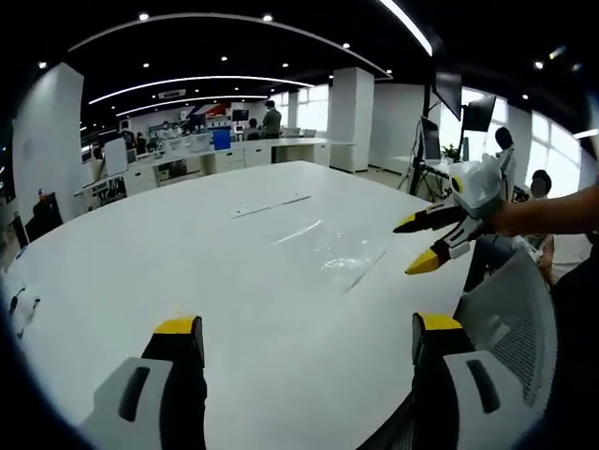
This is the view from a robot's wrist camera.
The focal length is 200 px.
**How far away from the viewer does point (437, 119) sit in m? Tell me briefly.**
About 3.23 m.

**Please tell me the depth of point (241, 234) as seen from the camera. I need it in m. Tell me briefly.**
About 0.48 m.

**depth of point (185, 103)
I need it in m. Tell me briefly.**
Roughly 4.84 m from the viewpoint.

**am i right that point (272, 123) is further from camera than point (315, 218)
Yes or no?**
Yes

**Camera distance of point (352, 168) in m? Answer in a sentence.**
It's roughly 4.21 m from the lens.

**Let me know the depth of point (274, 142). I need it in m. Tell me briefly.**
Somewhere near 2.97 m.

